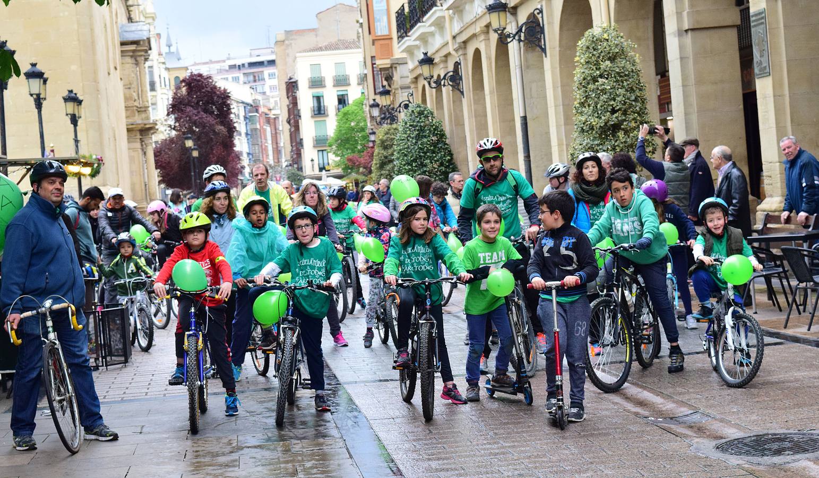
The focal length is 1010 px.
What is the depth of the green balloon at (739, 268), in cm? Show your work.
Endpoints: (720, 270), (753, 270)
Real span ≈ 27.0 cm
Span in the image = 753 − 720 = 33 px
Depth = focal length × real span ÷ span in the image = 1010 × 27.0 ÷ 33 = 826.4 cm
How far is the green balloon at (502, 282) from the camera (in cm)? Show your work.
Endpoints: (486, 281), (515, 281)
Real span ≈ 22.1 cm
Span in the image = 515 − 486 = 29 px
Depth = focal length × real span ÷ span in the image = 1010 × 22.1 ÷ 29 = 769.7 cm
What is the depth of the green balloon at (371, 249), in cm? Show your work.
Endpoints: (372, 237), (372, 261)
Real span ≈ 23.7 cm
Span in the image = 261 − 237 = 24 px
Depth = focal length × real span ÷ span in the image = 1010 × 23.7 ÷ 24 = 997.4 cm
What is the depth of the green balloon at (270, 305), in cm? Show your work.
Endpoints: (270, 290), (270, 325)
Real span ≈ 27.4 cm
Span in the image = 325 − 290 = 35 px
Depth = focal length × real span ÷ span in the image = 1010 × 27.4 ÷ 35 = 790.7 cm
